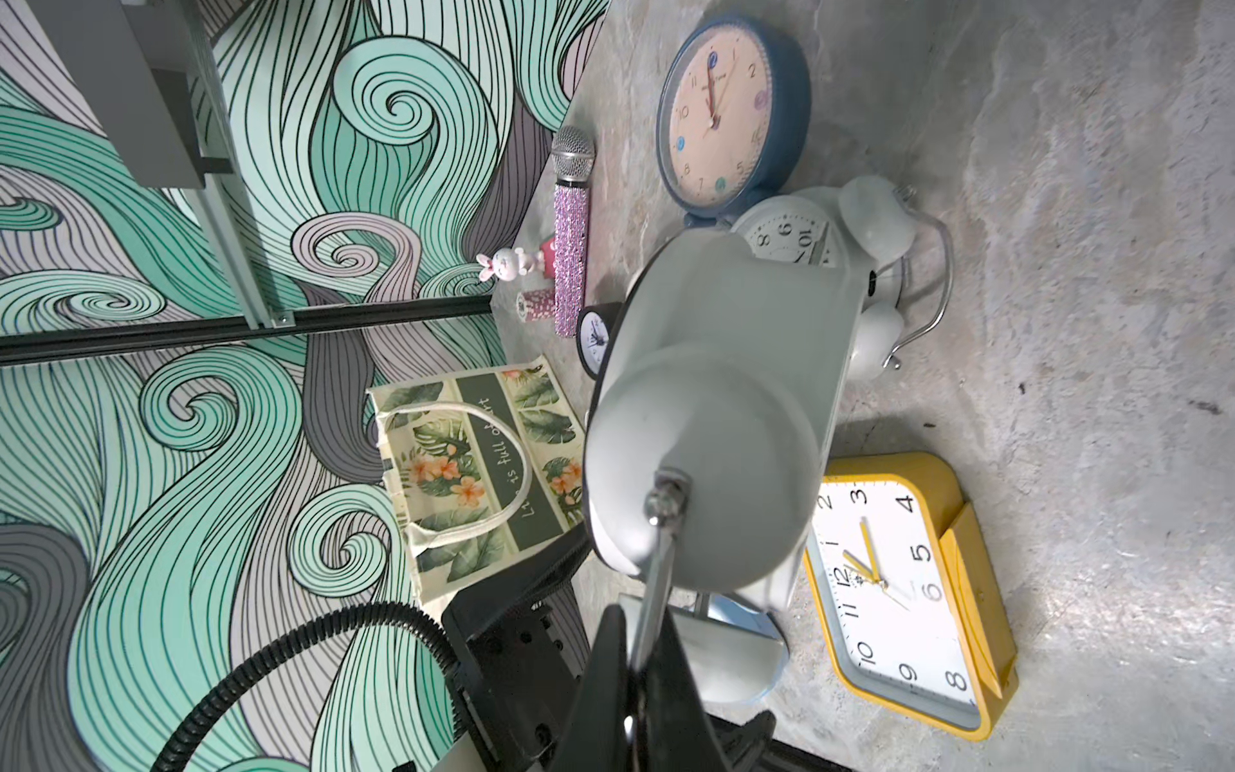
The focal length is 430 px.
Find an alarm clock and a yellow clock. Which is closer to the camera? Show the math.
Alarm clock: pixel (735, 98), depth ≈ 32.1 cm
Yellow clock: pixel (898, 561), depth ≈ 28.1 cm
Compare the depths: 28.1 < 32.1
Closer to the camera: yellow clock
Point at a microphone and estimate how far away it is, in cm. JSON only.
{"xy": [572, 151], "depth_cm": 49.3}
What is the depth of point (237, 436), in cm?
71.1
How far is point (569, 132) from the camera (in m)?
0.499
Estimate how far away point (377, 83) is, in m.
0.482
